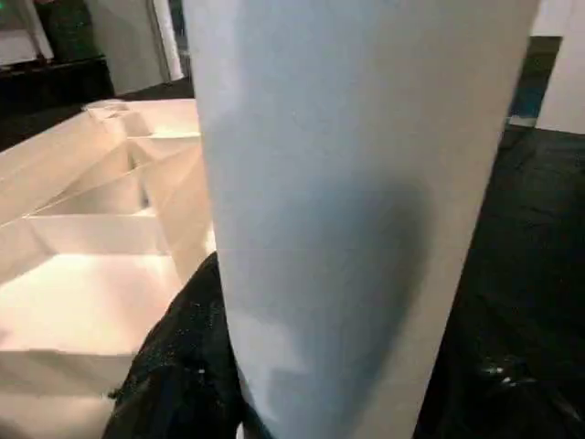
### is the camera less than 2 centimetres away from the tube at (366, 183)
nope

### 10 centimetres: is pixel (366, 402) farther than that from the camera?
nope

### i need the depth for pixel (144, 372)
about 6.9 centimetres

